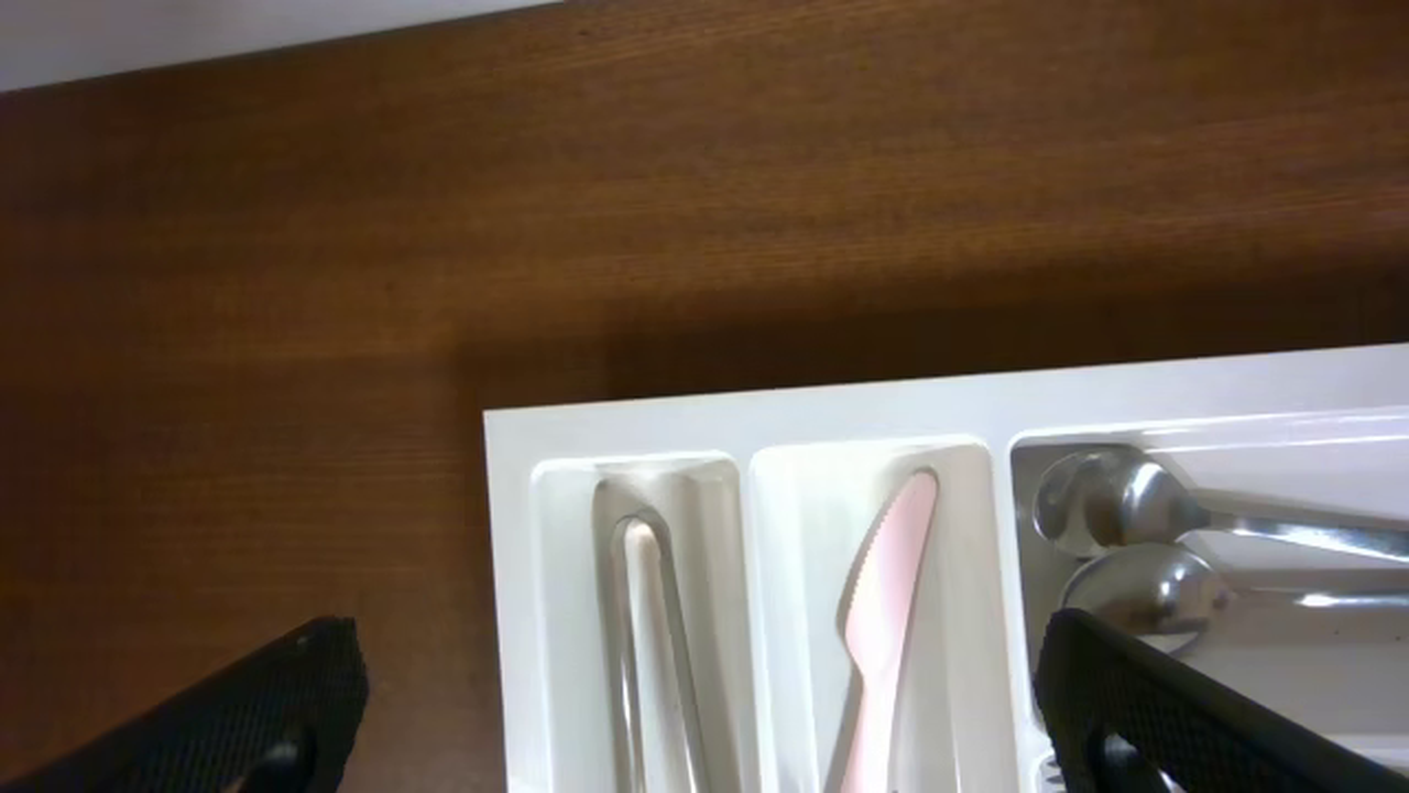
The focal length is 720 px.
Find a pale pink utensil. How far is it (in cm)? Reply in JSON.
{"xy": [883, 593], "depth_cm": 27.7}
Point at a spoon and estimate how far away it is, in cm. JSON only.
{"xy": [1112, 503], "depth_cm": 25.5}
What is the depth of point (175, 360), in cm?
34.5
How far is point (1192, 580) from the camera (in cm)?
25.0
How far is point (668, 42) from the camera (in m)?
0.307
